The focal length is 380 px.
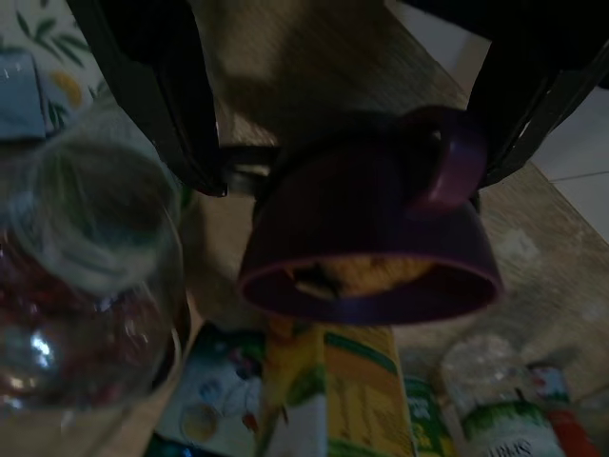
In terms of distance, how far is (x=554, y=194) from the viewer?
0.749 feet

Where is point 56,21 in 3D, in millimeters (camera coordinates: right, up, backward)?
(-109, 92, -161)

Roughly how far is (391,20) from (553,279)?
0.713 feet

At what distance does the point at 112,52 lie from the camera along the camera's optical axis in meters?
0.062

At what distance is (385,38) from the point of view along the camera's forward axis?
17.0 cm

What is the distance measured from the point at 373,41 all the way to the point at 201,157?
0.400ft

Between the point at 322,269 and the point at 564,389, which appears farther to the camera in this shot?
the point at 564,389

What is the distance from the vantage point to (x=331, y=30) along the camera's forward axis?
16.8cm

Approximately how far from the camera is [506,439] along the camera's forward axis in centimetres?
26.6

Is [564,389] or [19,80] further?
[564,389]

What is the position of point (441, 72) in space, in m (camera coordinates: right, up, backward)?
(0.065, 0.078, -0.181)

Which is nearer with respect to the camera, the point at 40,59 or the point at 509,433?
the point at 40,59

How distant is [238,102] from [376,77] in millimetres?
69

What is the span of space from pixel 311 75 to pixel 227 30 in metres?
0.043

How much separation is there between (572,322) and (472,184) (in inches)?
11.49

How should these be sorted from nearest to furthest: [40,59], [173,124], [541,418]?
[173,124], [40,59], [541,418]

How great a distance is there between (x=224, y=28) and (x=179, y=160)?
11.1 centimetres

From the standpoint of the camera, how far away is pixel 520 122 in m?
0.074

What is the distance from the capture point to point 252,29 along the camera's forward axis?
166 millimetres

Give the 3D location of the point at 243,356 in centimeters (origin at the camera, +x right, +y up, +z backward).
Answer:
(-5.0, -9.5, -28.9)

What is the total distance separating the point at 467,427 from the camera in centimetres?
29.3

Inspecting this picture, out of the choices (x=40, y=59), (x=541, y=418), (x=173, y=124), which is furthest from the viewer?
(x=541, y=418)

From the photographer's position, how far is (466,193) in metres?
0.086
